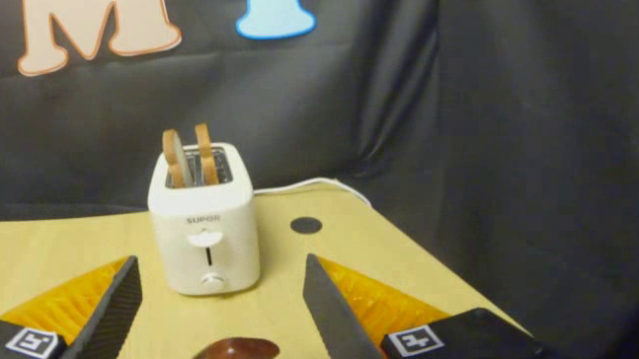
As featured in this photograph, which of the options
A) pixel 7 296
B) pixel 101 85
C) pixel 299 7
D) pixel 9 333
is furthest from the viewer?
pixel 299 7

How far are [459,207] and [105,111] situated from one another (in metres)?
0.855

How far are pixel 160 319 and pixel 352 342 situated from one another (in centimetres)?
30.4

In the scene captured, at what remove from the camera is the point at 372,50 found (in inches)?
25.18

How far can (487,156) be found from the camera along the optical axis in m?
0.668

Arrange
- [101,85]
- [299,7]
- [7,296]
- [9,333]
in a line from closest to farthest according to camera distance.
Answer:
[9,333] < [7,296] < [101,85] < [299,7]

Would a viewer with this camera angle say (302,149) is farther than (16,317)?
Yes

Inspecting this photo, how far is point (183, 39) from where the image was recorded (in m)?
0.516

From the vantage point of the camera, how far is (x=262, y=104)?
0.621 meters

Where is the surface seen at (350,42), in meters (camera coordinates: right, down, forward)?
(0.080, -0.317, 0.614)

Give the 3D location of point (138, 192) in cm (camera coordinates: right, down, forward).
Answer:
(-38.6, 4.3, 61.2)

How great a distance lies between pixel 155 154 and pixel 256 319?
0.450 metres

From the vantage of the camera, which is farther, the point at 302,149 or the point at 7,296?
the point at 302,149

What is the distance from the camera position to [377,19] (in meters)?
0.610

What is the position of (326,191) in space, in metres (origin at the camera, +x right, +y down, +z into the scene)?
(0.014, 0.027, 0.617)

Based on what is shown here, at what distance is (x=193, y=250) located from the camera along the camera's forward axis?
304mm

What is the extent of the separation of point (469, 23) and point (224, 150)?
627mm

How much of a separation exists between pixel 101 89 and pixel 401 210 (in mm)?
767

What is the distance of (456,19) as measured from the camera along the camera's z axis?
2.016 feet

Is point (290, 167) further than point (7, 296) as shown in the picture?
Yes

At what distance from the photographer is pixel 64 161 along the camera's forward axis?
1.665 ft

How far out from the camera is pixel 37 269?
1.019 feet

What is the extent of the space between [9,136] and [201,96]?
17.74 inches
